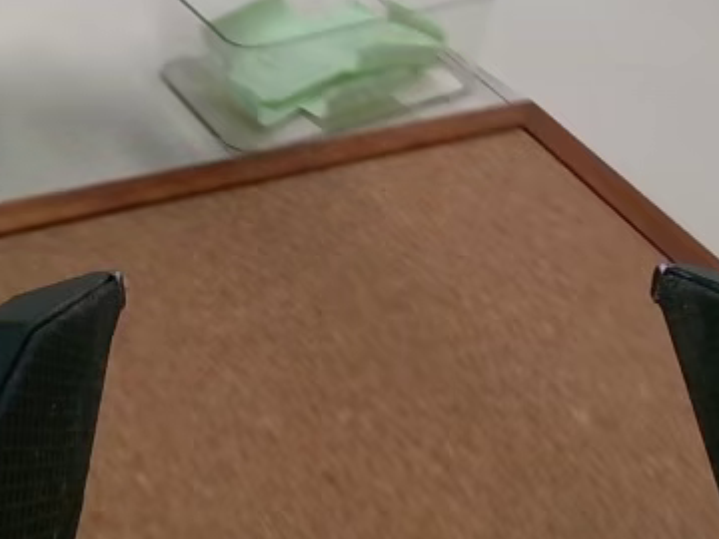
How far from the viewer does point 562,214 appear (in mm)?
325

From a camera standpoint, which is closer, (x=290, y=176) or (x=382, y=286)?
(x=382, y=286)

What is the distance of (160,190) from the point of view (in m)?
0.30

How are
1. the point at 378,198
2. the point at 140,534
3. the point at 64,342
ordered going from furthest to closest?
1. the point at 378,198
2. the point at 140,534
3. the point at 64,342

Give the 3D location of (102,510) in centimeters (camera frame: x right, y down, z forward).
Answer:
(-6.7, 6.3, 20.5)

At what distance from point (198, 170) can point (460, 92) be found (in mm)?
158

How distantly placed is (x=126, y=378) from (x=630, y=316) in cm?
17.4

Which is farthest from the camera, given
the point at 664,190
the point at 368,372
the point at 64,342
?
the point at 664,190

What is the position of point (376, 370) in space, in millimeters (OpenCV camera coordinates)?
(5, 32, 252)

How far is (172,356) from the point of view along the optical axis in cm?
24.6

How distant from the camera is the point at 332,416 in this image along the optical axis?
0.24 m

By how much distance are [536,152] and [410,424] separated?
0.17 meters

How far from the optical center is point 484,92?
0.41 metres

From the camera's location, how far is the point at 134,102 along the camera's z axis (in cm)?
36.4

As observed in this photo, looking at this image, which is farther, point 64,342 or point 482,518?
point 482,518

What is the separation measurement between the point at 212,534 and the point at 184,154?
183 millimetres

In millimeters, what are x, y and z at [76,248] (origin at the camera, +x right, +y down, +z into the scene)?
(-102, -8, 276)

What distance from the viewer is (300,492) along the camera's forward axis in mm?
217

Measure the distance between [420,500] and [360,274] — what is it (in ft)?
0.29

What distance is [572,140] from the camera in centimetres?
36.7

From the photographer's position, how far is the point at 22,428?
0.07 m

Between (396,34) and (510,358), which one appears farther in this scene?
(396,34)

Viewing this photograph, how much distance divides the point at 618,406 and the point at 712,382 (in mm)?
167
